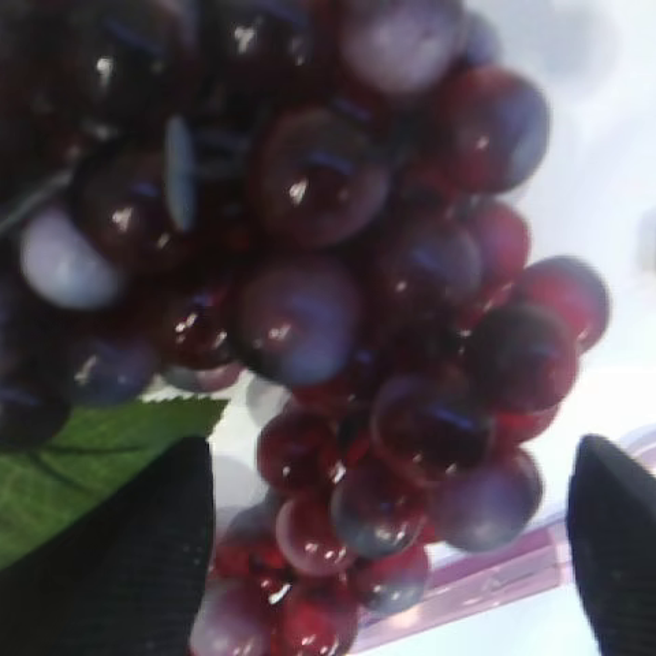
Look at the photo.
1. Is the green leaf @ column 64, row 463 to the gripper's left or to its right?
Left, I think.
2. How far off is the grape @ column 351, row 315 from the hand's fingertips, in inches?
Looks like 2 inches.
